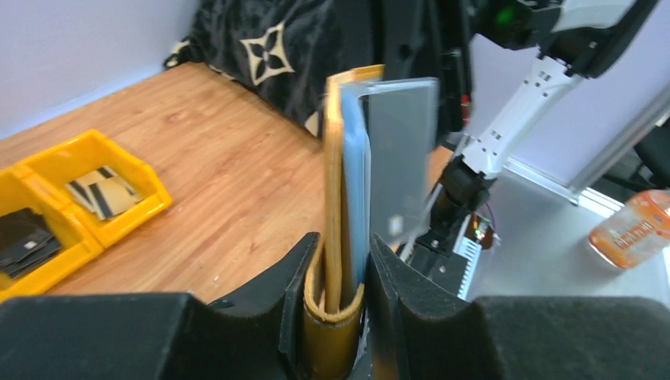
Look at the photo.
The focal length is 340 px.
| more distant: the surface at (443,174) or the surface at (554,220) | The surface at (554,220). |
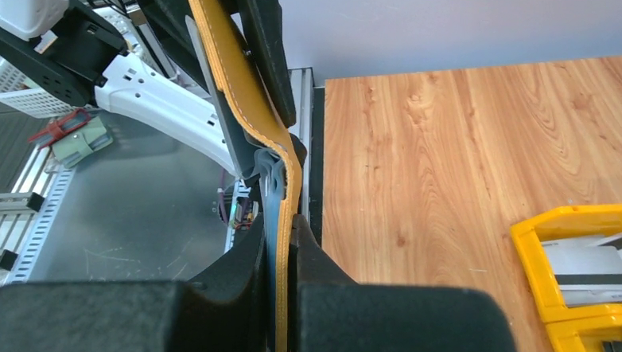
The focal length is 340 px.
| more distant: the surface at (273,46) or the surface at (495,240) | The surface at (495,240). |
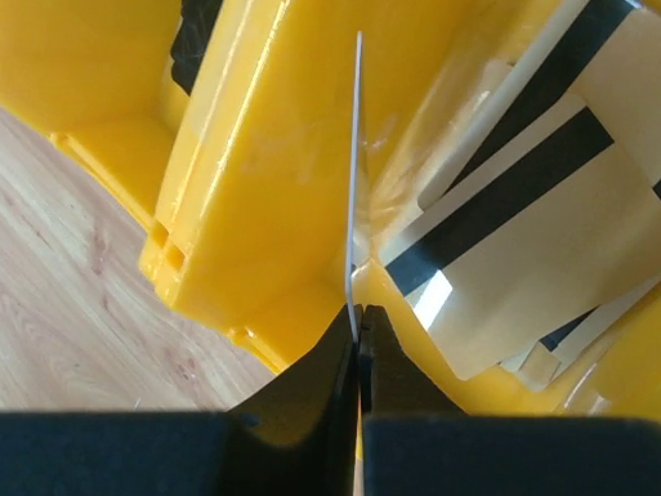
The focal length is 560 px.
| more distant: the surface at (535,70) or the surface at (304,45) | The surface at (535,70). |
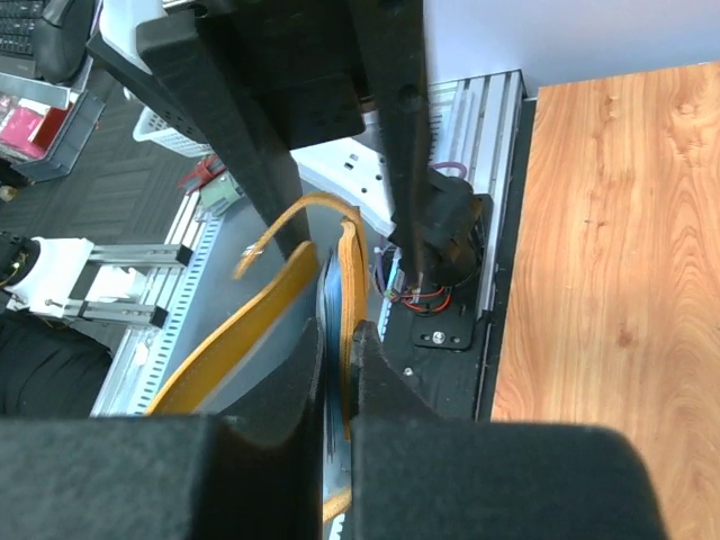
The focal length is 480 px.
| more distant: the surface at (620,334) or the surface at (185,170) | The surface at (185,170). |
